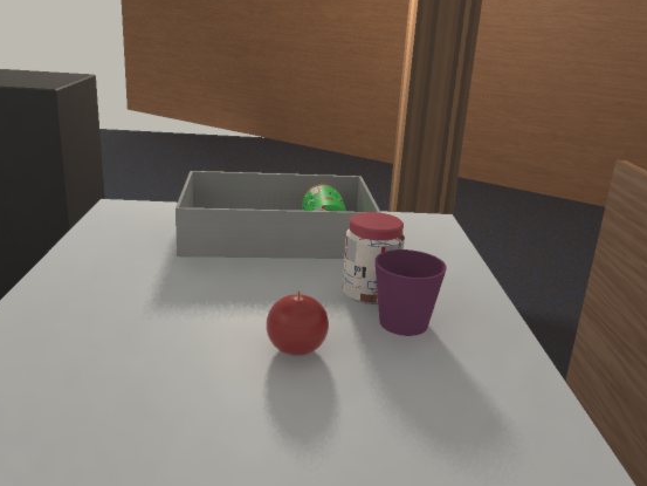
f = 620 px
The range offset of the point at x=338, y=243 beyond the point at x=290, y=339 is 0.278 metres.
The jar near x=365, y=248 and the cup near x=406, y=294 are 0.095 metres apart.
Relative to the camera, the point at x=2, y=100 sits at a depth of 1.805 metres.
Between the point at x=427, y=203 and the jar near x=365, y=248, the lens is nearest to the jar near x=365, y=248.
